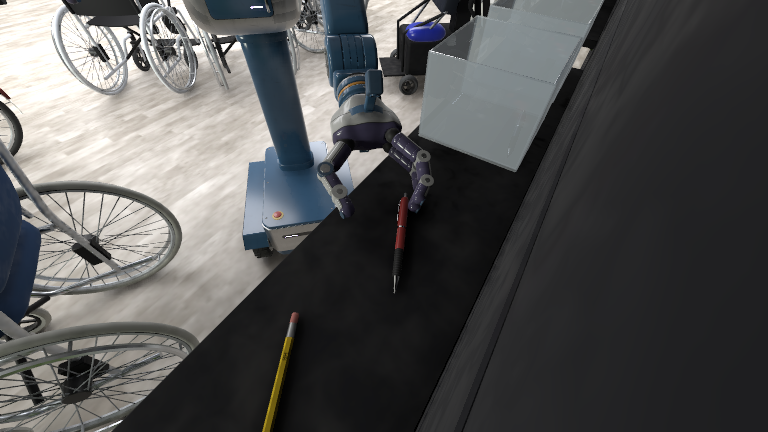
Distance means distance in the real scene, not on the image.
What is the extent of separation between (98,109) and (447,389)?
320.0 cm

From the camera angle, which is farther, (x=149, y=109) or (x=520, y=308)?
(x=149, y=109)

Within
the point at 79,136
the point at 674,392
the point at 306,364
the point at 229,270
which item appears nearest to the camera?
the point at 674,392

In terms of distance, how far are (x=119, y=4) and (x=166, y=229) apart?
1.643 meters

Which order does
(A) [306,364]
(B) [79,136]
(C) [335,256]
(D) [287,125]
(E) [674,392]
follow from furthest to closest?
(B) [79,136]
(D) [287,125]
(C) [335,256]
(A) [306,364]
(E) [674,392]

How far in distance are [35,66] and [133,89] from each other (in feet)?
3.776

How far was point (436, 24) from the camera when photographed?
7.346 ft

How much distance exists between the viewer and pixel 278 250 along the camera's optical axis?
139.0cm

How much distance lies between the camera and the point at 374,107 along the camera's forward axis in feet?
1.232

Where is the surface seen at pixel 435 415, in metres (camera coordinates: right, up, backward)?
(0.026, -0.099, -0.150)

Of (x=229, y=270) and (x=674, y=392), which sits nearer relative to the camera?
(x=674, y=392)

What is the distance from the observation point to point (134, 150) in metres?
1.981

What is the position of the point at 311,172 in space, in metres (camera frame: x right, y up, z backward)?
(-0.356, 0.214, -1.473)

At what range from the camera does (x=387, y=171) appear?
430 mm

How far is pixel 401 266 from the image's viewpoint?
0.323 m

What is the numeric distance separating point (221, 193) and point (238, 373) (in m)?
1.715

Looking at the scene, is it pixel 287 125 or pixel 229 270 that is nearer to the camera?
pixel 287 125

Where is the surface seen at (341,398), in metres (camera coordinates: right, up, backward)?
(-0.035, -0.152, -0.249)

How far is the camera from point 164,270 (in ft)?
4.650

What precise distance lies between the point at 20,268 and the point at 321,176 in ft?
3.280

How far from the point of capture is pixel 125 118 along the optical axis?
2.216 meters

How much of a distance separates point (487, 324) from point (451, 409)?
1.40 inches

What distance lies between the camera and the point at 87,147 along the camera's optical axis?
1.993 m
